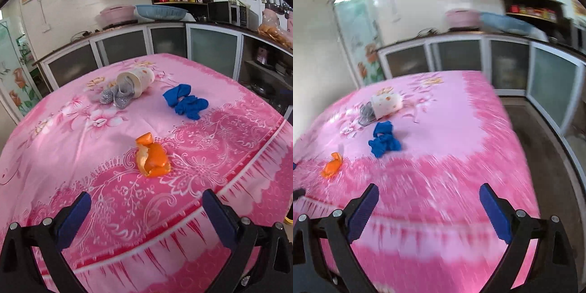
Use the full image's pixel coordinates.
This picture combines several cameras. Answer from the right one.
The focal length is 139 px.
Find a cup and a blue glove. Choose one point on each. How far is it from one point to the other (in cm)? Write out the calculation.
Cup: pixel (387, 105), depth ~ 36.4 cm
Blue glove: pixel (384, 142), depth ~ 28.4 cm
Offset in the image plane ~ 10.9 cm
Depth offset = 36.4 - 28.4 = 8.0 cm
Total distance = sqrt(offset in the image plane**2 + depth offset**2) = sqrt(10.9**2 + 8.0**2) = 13.5 cm
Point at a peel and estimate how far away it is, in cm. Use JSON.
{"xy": [332, 168], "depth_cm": 25.9}
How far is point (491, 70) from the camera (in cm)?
103.2
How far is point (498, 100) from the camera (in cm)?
38.6
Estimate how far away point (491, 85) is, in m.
1.147
